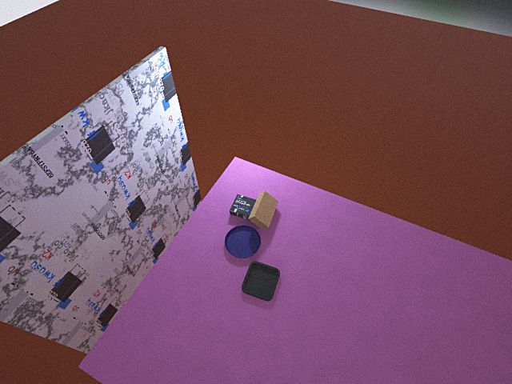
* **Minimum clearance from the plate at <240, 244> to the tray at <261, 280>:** 2.2 cm
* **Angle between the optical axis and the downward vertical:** 37 deg
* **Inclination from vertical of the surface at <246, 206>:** 90 deg
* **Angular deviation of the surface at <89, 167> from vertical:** 0 deg
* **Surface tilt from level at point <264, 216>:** 38 deg
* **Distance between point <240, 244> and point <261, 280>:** 15.4 cm
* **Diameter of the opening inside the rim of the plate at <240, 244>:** 12.8 cm
